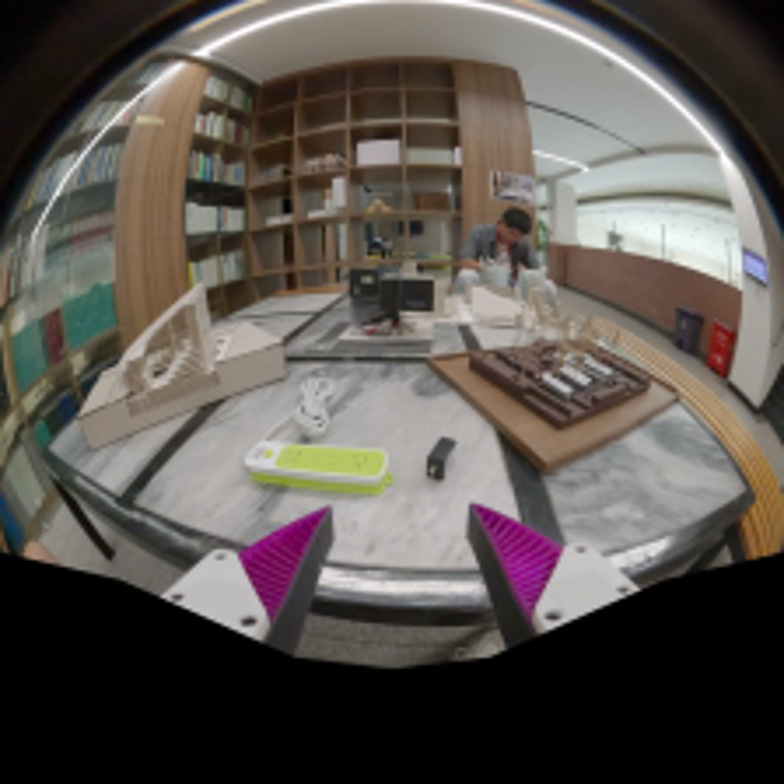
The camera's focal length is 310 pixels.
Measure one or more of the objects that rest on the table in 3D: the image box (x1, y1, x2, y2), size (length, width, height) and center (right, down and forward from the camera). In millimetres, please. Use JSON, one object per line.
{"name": "green white power strip", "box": [245, 441, 392, 494], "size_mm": [197, 57, 31], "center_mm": [-99, 104, 393]}
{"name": "small black object", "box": [427, 438, 455, 480], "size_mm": [41, 22, 40], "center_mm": [65, 93, 394]}

